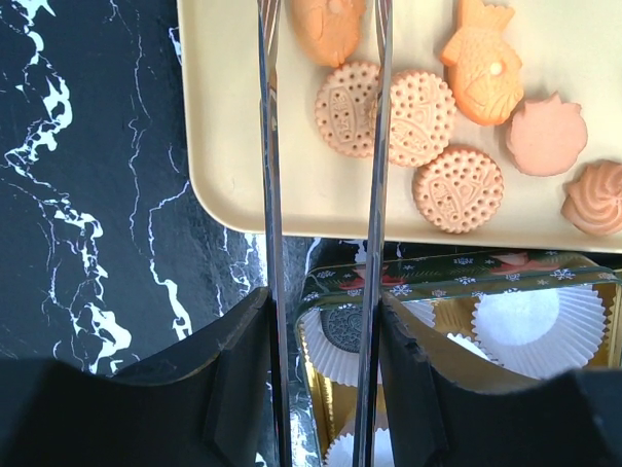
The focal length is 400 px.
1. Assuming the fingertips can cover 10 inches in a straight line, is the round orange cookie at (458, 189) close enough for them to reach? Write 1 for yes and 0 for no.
1
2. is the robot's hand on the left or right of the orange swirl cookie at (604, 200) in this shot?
Left
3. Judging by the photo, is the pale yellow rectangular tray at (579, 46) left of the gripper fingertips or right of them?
Right
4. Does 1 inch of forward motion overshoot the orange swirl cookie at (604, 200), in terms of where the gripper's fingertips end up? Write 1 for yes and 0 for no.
0
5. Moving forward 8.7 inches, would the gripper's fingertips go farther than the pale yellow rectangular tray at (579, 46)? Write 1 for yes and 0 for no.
1
